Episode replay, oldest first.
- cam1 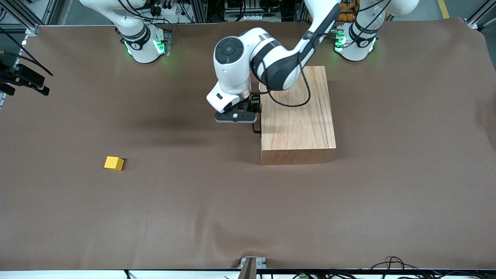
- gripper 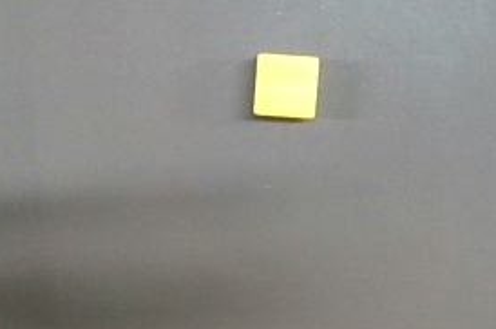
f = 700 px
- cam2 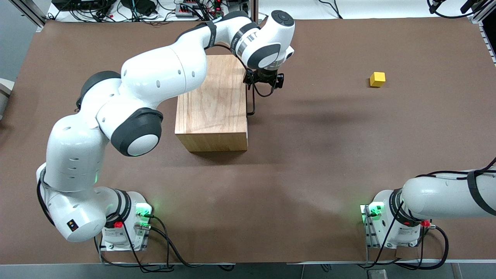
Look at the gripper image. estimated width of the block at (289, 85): 2 inches.
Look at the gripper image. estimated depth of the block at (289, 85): 22 inches.
